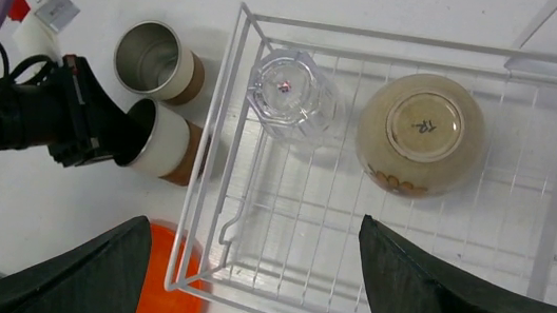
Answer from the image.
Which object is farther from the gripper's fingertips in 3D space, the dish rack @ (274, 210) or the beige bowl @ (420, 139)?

The dish rack.

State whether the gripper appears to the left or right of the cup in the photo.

Right.

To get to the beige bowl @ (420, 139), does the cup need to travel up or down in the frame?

Down.

